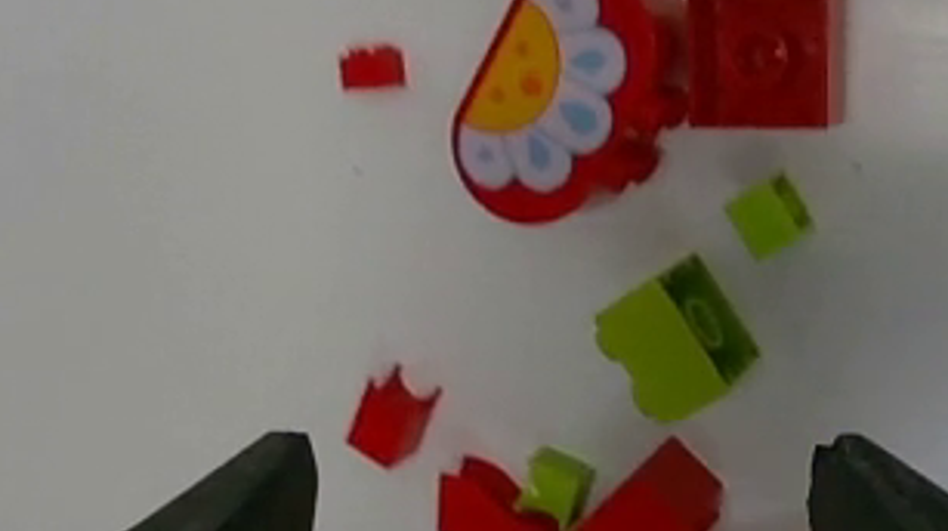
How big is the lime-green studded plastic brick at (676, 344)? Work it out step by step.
Physical size ≈ 3.0 cm
Edge pixels: (641, 289), (712, 401)
Size in pixels = √((712 − 641)² + (401 − 289)²) = 133 px
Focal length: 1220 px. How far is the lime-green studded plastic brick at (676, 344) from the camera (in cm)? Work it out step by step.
Depth = focal length × physical size / size in pixels = 1220 × 3.0 / 133 = 27.5 cm
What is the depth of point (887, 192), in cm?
28.4
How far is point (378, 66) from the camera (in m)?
0.323
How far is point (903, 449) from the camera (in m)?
0.295
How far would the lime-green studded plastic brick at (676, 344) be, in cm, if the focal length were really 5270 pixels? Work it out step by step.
Depth = focal length × physical size / size in pixels = 5270 × 3.0 / 133 = 118.9 cm
